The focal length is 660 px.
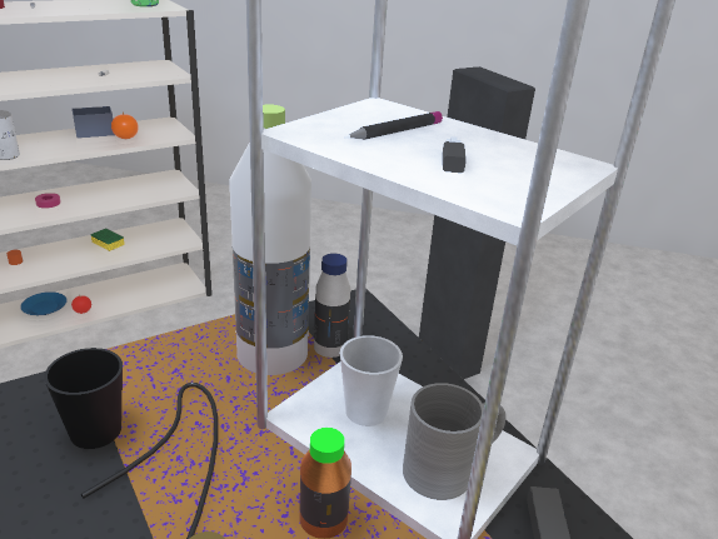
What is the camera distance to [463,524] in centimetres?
56.1

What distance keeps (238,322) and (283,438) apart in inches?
6.03

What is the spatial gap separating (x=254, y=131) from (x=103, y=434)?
353mm

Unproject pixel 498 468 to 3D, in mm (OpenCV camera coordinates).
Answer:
(141, 201, 672)

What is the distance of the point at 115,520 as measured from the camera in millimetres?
609

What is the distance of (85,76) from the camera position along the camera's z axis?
1.91 m

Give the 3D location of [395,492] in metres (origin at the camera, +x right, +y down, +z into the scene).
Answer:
(0.035, 0.214, 0.638)

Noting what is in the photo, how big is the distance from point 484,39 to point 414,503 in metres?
2.32

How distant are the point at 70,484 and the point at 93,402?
0.08 meters

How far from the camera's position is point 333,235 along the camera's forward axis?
9.176 ft

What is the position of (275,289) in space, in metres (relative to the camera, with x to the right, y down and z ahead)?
(-0.092, 0.022, 0.736)

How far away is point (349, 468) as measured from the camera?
58.2 cm

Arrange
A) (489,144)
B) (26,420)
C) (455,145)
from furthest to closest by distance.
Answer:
(26,420)
(489,144)
(455,145)

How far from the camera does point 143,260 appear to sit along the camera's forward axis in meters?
2.15

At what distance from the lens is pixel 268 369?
2.597ft

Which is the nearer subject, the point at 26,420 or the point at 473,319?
the point at 26,420

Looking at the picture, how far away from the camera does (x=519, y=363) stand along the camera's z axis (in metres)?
2.12

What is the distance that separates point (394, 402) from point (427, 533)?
0.559 ft

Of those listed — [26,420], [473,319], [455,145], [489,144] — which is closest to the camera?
[455,145]

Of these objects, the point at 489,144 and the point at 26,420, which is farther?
the point at 26,420

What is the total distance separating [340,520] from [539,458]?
0.745 ft

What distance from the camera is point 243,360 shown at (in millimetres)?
802
